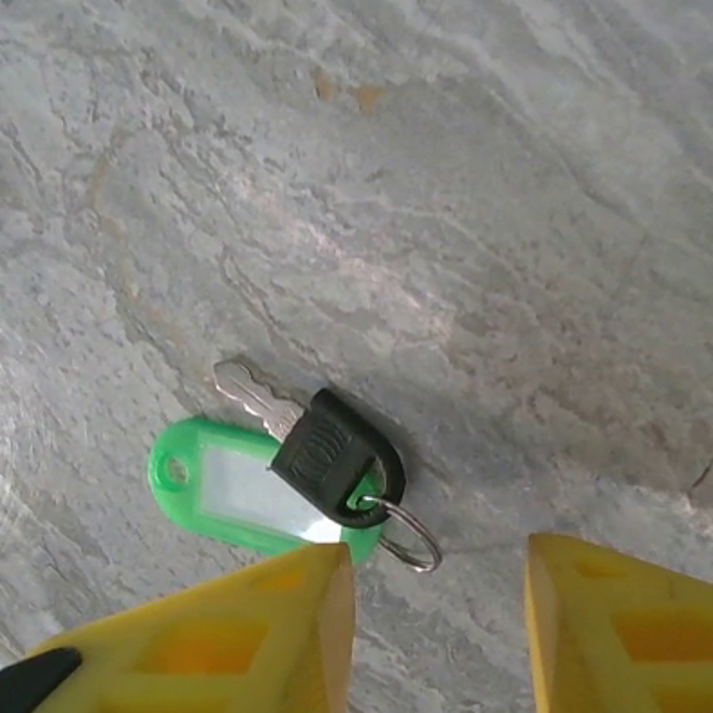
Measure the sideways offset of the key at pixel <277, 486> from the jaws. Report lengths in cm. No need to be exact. Approximately 3 centimeters to the left.
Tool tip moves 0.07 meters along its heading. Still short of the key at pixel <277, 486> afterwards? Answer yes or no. No.
